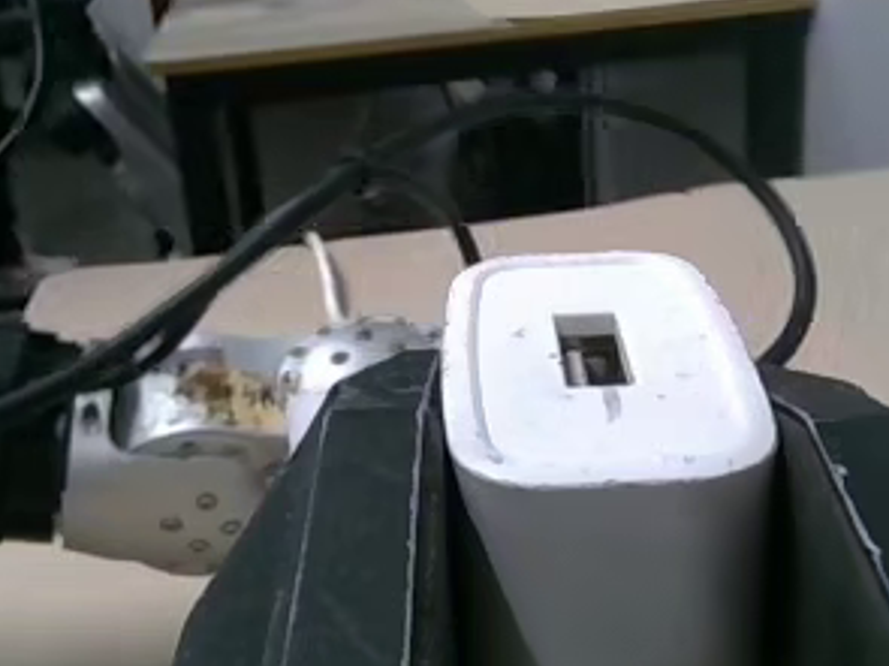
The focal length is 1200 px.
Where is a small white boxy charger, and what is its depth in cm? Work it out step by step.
Pixel: (604, 402)
Edges: (475, 607), (757, 590)
Size in the image = sqrt((757 - 475)^2 + (607 - 590)^2) = 283 px
True size ≈ 1.9 cm
Distance from the camera = focal length * true size / size in the image = 1200 * 1.9 / 283 = 8.1 cm
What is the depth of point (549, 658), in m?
0.08
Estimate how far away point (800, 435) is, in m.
0.08
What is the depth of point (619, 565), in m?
0.08
